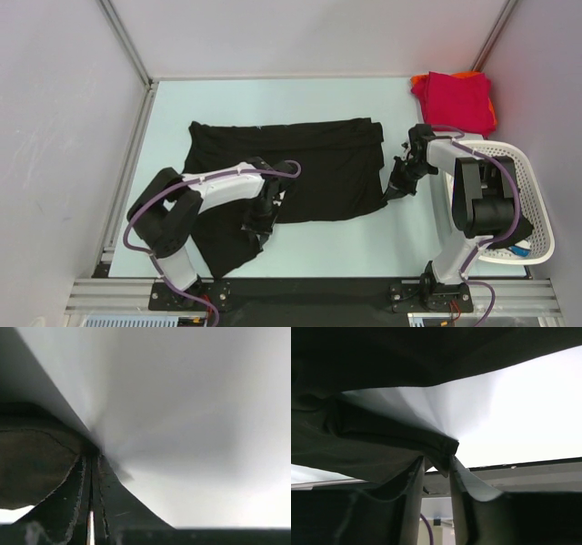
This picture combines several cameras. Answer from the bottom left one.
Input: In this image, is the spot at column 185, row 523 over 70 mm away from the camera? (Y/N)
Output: Y
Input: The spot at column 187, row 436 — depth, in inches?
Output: 4.9 in
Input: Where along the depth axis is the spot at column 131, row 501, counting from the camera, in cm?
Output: 9.4 cm
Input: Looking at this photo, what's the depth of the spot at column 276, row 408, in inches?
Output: 4.1 in
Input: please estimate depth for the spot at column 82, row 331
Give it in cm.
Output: 10.1 cm
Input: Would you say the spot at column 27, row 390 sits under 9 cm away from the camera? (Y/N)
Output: N
